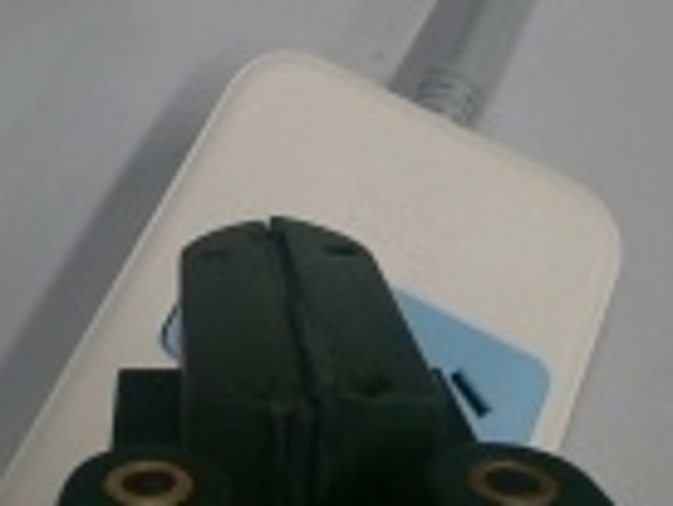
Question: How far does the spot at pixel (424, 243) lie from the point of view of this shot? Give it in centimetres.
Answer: about 17 centimetres

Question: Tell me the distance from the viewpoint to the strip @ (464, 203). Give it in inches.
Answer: about 7 inches

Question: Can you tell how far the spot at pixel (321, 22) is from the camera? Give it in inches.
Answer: about 9 inches

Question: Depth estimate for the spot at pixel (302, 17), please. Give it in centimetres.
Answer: about 22 centimetres

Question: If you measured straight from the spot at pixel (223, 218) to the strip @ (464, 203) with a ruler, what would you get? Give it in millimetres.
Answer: about 40 millimetres

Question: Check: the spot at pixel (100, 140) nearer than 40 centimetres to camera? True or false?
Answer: true

